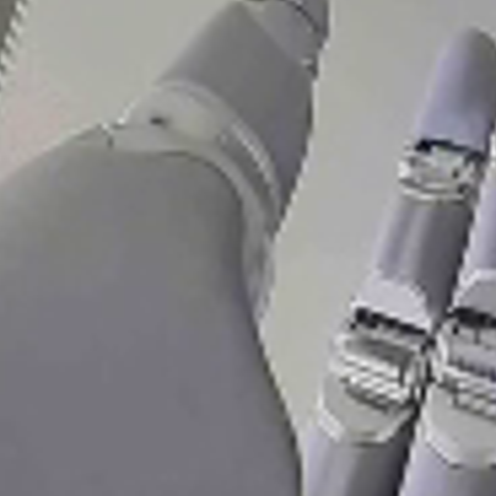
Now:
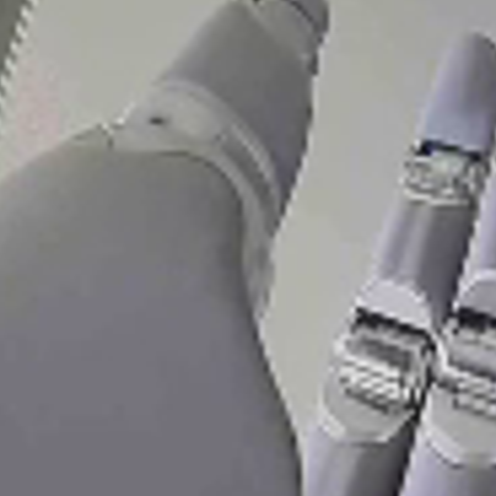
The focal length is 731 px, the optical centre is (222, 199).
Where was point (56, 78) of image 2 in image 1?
[51, 72]
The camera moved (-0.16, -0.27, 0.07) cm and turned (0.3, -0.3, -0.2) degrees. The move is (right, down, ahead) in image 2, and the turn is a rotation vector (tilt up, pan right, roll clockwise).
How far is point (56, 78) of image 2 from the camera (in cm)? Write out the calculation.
In image 1: (51, 72)
Lens distortion: too large to triangulate
Depth by eye ≈ 126.0 cm
